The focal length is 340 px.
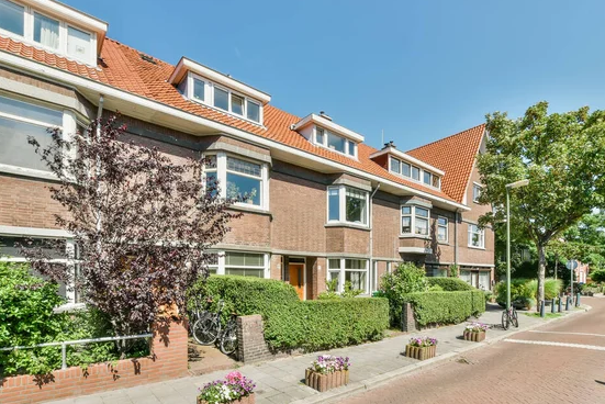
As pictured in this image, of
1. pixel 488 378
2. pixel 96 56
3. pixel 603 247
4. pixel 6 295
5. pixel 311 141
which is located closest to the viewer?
pixel 6 295

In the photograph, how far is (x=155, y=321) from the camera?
7.03 meters

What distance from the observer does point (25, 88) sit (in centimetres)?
819

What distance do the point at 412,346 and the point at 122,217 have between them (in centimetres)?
825

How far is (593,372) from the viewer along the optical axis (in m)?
8.86

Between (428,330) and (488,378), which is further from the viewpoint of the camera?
(428,330)

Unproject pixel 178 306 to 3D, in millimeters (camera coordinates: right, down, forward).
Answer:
(-2609, 2198, 7173)

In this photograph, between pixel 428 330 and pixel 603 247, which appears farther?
pixel 603 247

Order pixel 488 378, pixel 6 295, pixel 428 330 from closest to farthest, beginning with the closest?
pixel 6 295 < pixel 488 378 < pixel 428 330

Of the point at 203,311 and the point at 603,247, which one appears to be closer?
the point at 203,311

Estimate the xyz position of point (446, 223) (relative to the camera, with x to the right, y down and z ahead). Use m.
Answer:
(9.85, 1.46, 23.46)

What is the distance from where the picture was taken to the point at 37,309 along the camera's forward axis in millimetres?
5847

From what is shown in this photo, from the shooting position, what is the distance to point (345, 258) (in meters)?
15.8

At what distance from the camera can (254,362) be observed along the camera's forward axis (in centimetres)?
841

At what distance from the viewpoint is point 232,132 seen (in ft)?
39.3

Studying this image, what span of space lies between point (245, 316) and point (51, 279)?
415cm

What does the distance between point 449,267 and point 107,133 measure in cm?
2198

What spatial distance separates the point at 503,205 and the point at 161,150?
734 inches

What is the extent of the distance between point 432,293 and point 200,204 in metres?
10.5

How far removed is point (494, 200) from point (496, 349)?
10870mm

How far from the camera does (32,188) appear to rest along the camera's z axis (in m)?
8.16

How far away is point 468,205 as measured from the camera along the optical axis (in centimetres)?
2548

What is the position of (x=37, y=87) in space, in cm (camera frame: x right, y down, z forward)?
(-654, -284, 837)
